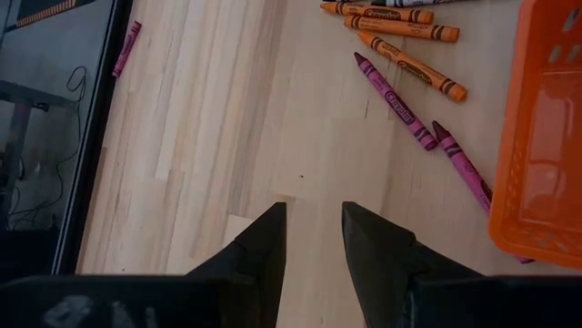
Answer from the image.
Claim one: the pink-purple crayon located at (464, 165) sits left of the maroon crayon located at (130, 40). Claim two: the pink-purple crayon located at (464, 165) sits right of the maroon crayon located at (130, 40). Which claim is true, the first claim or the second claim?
The second claim.
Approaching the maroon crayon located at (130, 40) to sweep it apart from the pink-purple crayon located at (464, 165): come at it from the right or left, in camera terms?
Right.
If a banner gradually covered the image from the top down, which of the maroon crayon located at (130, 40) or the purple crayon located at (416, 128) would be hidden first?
The maroon crayon.
